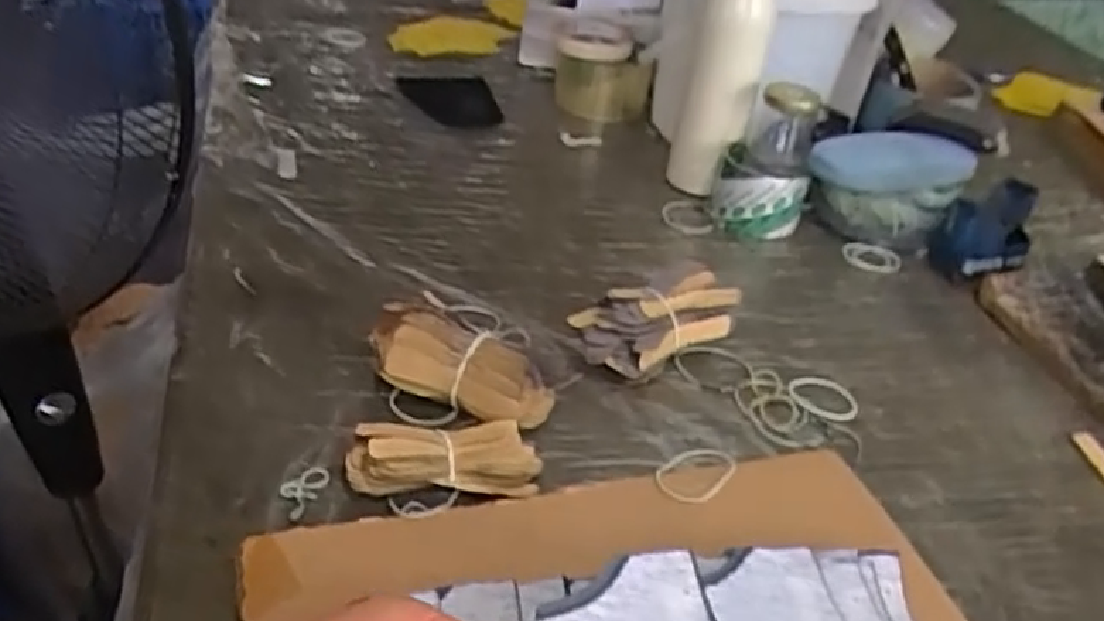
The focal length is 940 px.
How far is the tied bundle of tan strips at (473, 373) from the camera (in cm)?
59.8
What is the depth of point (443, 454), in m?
0.532
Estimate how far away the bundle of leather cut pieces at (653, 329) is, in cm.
67.1
